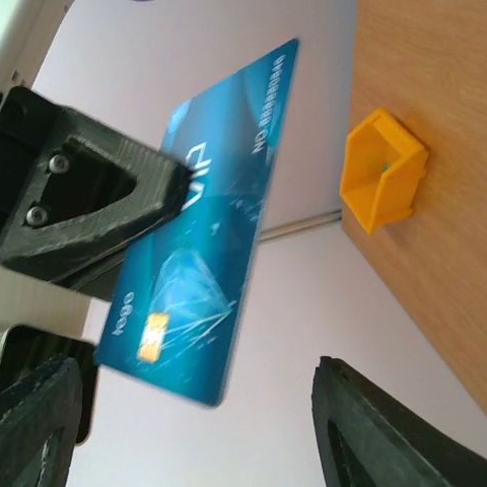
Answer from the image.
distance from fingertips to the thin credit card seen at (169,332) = 0.015 meters.
